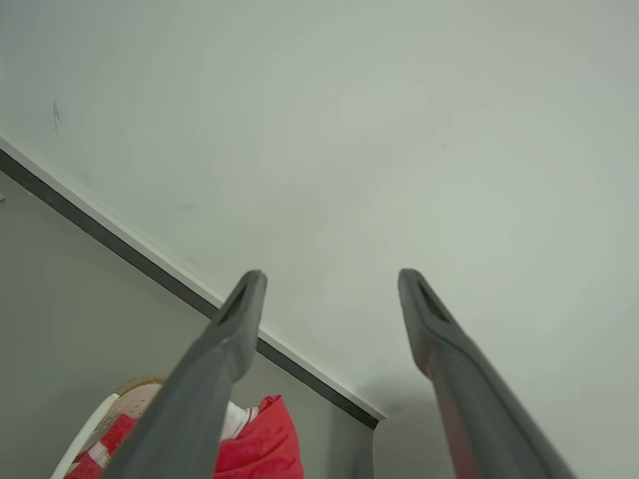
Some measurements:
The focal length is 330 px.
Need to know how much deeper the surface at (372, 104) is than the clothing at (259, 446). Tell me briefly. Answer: Around 7.6 cm, I think.
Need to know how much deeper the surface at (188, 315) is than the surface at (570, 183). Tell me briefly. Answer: Around 14.8 cm, I think.
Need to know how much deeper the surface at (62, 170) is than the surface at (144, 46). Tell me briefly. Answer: Around 9.9 cm, I think.
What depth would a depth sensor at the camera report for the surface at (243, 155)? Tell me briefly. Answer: Maybe 57.5 cm.
